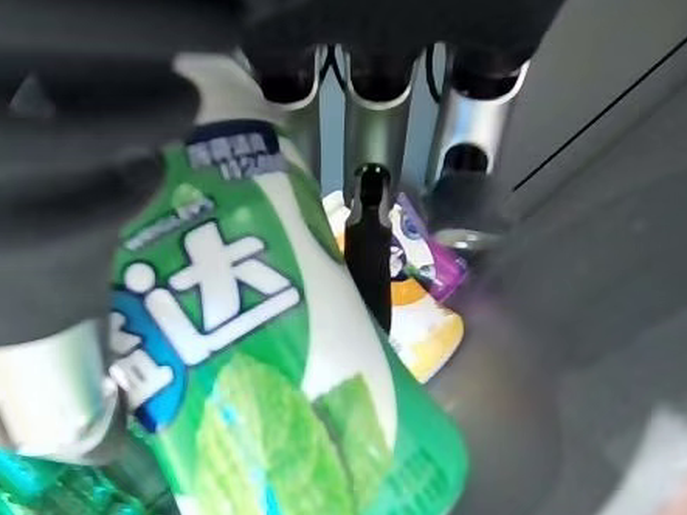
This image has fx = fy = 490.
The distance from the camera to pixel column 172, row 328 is 7.9 cm.
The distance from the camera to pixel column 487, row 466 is 16.3 cm.
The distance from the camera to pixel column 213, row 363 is 7.9 cm.
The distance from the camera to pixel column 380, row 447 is 7.8 cm.
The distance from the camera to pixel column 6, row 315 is 6.0 cm.
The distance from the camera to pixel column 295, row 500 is 7.4 cm.
